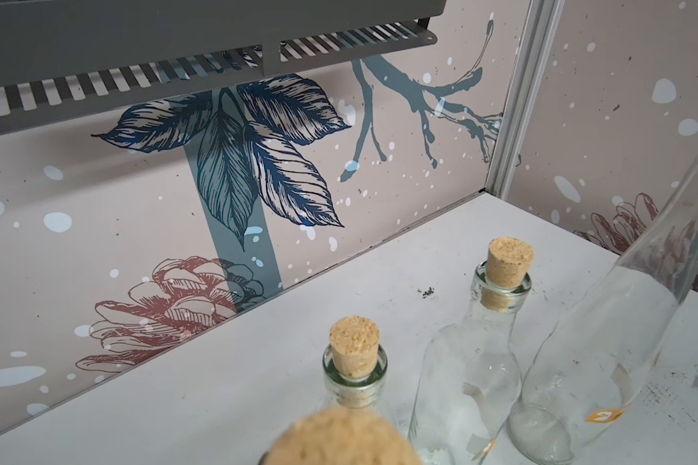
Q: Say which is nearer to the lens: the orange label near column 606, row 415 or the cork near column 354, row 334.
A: The cork sits closer.
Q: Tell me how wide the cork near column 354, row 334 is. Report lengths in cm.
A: roughly 1.9 cm
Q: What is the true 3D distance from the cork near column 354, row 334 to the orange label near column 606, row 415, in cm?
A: It's about 27.5 cm.
